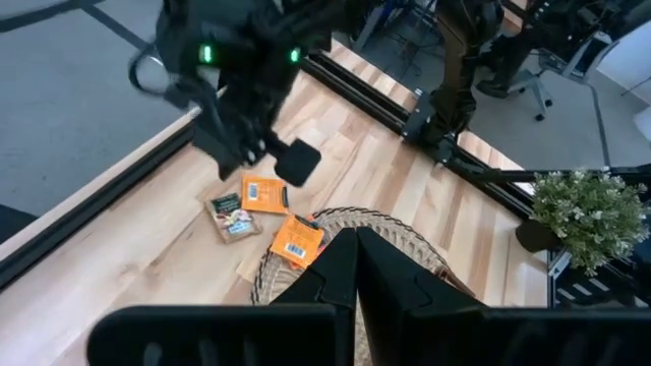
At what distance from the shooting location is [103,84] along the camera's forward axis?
1.530m

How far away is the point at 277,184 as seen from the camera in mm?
555

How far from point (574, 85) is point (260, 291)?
468.8 cm

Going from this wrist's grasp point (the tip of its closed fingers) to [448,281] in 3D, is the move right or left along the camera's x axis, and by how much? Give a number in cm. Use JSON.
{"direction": "right", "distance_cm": 17.9}

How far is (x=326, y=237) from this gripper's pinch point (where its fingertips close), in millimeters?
427

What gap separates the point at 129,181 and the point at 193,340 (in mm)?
496

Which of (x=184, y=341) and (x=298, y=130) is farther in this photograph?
(x=298, y=130)

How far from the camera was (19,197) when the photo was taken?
1149mm

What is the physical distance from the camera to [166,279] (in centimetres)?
41.6

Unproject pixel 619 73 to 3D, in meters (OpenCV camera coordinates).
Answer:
(3.626, -1.394, 4.041)

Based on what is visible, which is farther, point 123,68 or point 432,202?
point 123,68

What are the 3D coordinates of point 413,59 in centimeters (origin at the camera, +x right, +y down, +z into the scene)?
(63.2, -93.1, 241.3)

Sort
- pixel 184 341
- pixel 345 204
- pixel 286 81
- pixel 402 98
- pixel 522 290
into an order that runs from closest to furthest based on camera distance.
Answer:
pixel 184 341 < pixel 286 81 < pixel 345 204 < pixel 522 290 < pixel 402 98

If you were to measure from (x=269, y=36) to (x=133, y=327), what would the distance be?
278 millimetres

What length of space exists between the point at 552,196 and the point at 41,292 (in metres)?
0.784

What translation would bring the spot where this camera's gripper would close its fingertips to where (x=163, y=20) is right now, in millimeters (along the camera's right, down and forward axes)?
(-148, -158, 165)

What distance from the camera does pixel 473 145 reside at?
848mm

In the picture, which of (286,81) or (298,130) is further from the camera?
(298,130)

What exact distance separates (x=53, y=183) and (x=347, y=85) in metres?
1.183

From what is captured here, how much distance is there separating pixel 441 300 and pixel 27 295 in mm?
465

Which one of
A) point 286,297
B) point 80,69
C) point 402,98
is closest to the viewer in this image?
point 286,297

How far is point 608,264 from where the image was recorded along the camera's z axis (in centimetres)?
75.3

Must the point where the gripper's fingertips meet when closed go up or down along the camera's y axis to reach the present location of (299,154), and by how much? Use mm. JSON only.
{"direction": "up", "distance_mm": 56}

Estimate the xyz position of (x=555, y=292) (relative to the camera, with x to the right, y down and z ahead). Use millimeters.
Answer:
(477, 222, 681)

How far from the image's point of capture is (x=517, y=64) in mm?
2766

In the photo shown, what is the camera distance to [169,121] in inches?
61.19

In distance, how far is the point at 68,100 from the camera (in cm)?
142.2
